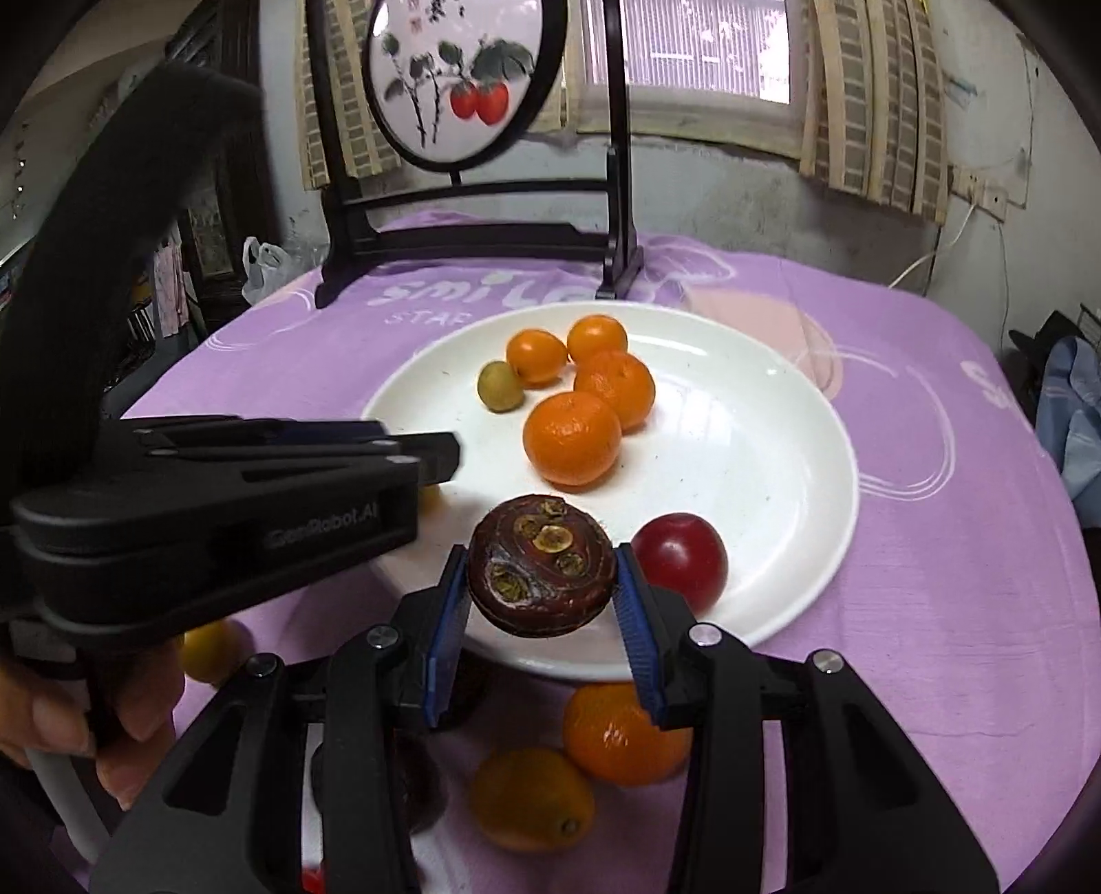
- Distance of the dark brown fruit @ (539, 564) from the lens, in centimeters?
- 10.6 centimeters.
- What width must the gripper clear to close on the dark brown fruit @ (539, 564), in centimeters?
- 4.0 centimeters.
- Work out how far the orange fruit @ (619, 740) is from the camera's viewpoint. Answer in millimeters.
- 103 millimeters.
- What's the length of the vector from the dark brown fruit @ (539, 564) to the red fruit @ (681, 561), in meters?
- 0.055 meters.
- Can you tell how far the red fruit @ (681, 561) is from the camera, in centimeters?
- 13.3 centimeters.
